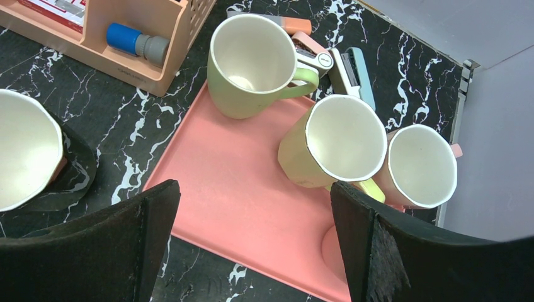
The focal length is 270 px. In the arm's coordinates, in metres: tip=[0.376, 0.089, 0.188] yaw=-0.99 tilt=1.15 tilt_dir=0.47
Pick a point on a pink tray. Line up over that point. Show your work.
Pink tray: pixel (258, 219)
Where the gripper would land: (220, 208)
Gap right in the image ≈ 0.045 m
Gap up in the image ≈ -0.013 m
Image right, in the arm's axes = (cos(yaw), sin(yaw)) = (cos(-0.99), sin(-0.99)) = (0.549, -0.836)
Image up, in the arm's axes = (-sin(yaw), cos(yaw)) = (0.836, 0.549)
Move = gap right · image right + gap up · image up = 0.045 · (0.549, -0.836) + (-0.013) · (0.836, 0.549) = (0.014, -0.045) m
New position = tip + move = (0.376, 0.089) + (0.014, -0.045) = (0.390, 0.044) m
Distance to move = √(0.014² + (-0.045)²) = 0.047 m
Already lined up (within 0.02 m)? 0.047 ≥ 0.02, so no
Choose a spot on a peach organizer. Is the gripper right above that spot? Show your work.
Peach organizer: pixel (171, 19)
Where the gripper would land: (220, 208)
Gap right in the image ≈ -0.063 m
Gap up in the image ≈ 0.184 m
Image right, in the arm's axes = (cos(yaw), sin(yaw)) = (cos(-0.99), sin(-0.99)) = (0.549, -0.836)
Image up, in the arm's axes = (-sin(yaw), cos(yaw)) = (0.836, 0.549)
Move = gap right · image right + gap up · image up = -0.063 · (0.549, -0.836) + 0.184 · (0.836, 0.549) = (0.119, 0.154) m
New position = tip + move = (0.376, 0.089) + (0.119, 0.154) = (0.495, 0.243) m
Distance to move = √(0.119² + 0.154²) = 0.195 m
Lined up (within 0.02 m)? 0.195 ≥ 0.02, so no
